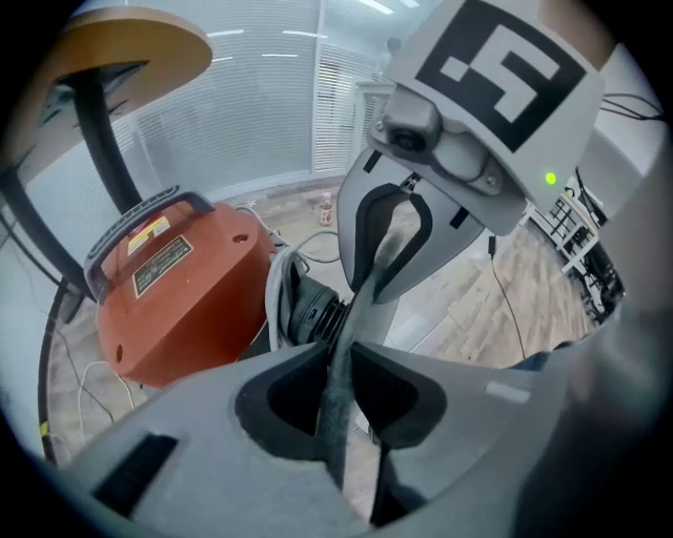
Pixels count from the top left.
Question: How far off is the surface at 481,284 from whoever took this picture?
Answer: 67.3 centimetres

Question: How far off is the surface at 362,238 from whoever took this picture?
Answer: 11.6 centimetres

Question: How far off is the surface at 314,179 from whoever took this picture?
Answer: 120.5 centimetres

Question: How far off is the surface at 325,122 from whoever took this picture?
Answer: 89.2 centimetres

